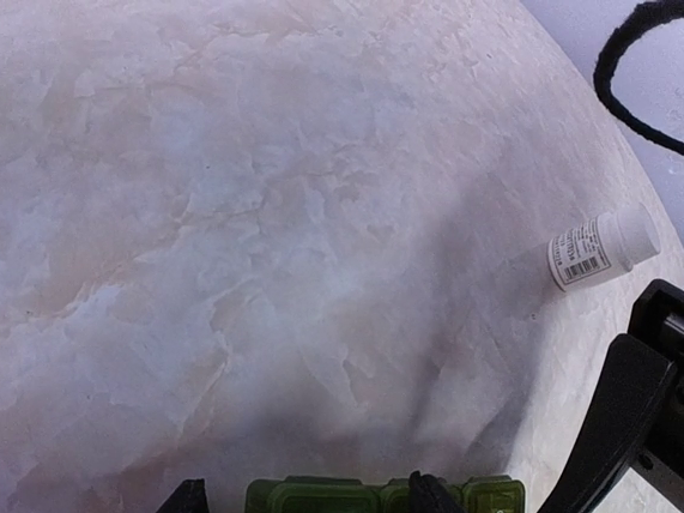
**Question:** What's the hand-relative offset to the cap seen at <640, 239>?
**Answer:** Approximately 16.1 centimeters right, 4.0 centimeters up and 8.7 centimeters forward.

**Question:** what correction lines the end effector up with the white bottle seen at <600, 251>? horizontal and vertical
**Answer:** You'd go 14.7 centimeters right and 2.8 centimeters up.

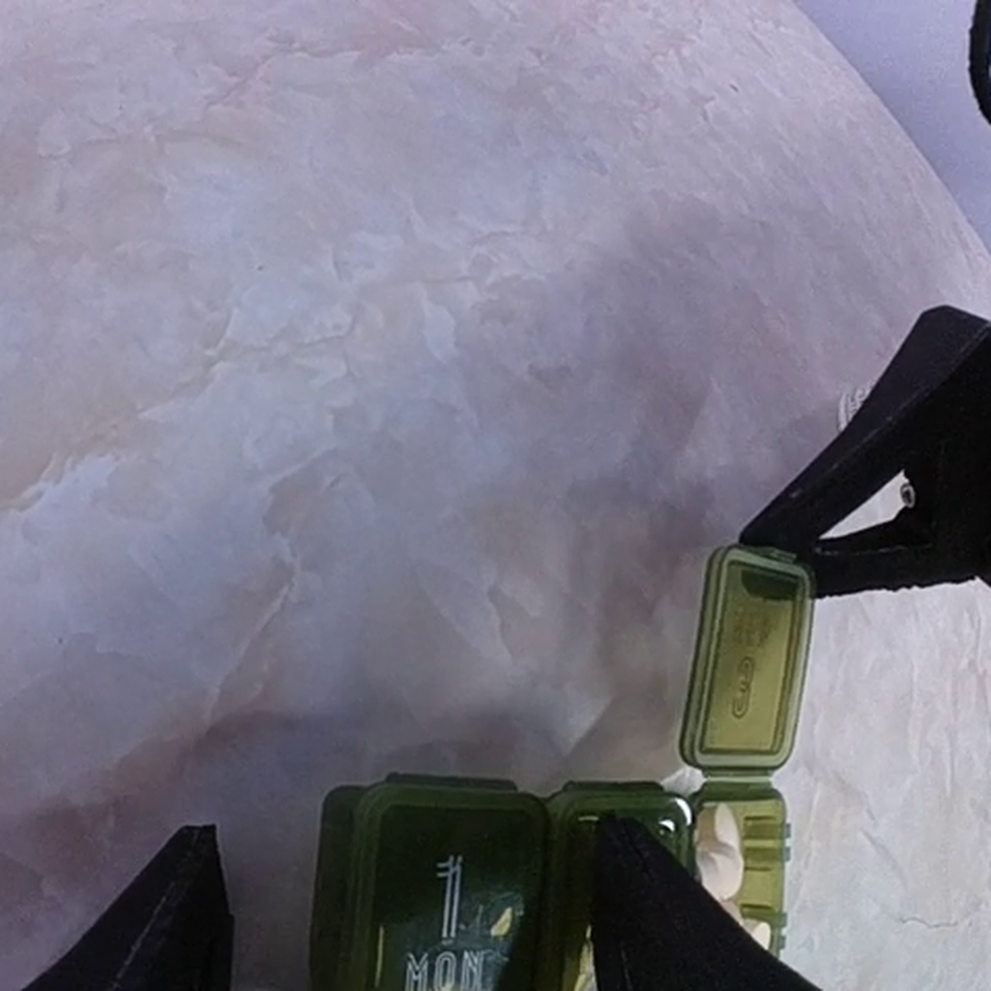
**Question:** What's the hand-relative offset to the lid seen at <752, 651>?
**Answer:** Approximately 6.4 centimeters right, 0.8 centimeters up and 3.4 centimeters forward.

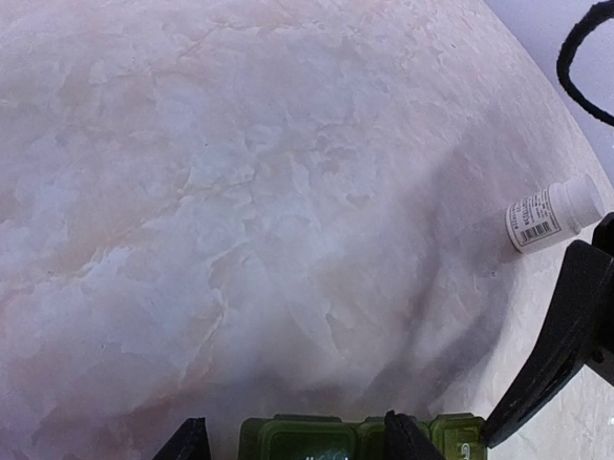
**Question:** What's the hand-relative offset to the white bottle seen at <552, 215>?
**Answer:** Approximately 14.6 centimeters right, 2.9 centimeters up and 10.0 centimeters forward.

